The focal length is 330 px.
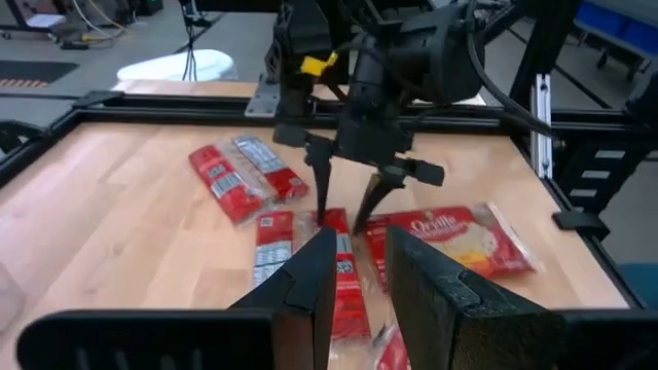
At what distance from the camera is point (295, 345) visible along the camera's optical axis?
0.047 metres

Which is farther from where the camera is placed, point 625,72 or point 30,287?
point 625,72

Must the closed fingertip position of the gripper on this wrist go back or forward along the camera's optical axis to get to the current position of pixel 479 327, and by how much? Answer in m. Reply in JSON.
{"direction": "back", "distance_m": 0.058}

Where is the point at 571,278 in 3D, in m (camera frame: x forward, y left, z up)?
(0.340, -0.248, -0.093)

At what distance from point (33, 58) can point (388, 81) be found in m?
3.968

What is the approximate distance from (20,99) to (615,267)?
130.82 inches

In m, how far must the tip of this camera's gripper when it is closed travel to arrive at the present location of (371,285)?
0.231

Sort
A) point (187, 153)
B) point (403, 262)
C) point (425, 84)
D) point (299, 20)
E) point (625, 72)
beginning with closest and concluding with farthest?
point (403, 262) → point (425, 84) → point (299, 20) → point (187, 153) → point (625, 72)

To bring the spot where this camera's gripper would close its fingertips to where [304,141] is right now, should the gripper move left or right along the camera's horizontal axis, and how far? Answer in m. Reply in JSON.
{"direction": "left", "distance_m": 0.037}

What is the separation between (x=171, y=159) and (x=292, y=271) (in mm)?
468

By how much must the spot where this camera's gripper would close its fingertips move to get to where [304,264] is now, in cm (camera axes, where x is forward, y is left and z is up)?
(-3.2, 1.6, 0.1)

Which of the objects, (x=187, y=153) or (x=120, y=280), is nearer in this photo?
(x=120, y=280)

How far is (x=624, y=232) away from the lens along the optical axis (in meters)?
1.507

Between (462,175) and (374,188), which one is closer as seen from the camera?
(374,188)

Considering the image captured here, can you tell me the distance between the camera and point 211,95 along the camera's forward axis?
620mm

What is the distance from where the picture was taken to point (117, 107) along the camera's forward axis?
0.563 m

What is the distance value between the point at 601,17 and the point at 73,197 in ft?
13.329

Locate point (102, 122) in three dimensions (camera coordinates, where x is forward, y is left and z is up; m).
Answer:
(0.556, 0.387, 0.111)

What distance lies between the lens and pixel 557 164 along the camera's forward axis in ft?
1.946

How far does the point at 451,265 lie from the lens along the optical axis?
7.6 cm

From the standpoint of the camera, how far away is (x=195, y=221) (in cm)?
39.0

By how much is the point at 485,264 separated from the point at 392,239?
285mm

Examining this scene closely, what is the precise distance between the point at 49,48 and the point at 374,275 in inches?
165.33

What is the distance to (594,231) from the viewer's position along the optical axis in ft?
1.281

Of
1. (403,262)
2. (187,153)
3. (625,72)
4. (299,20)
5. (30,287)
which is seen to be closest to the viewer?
(403,262)

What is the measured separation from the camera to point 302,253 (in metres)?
0.084

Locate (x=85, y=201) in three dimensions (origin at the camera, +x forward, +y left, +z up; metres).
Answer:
(0.410, 0.306, -0.017)
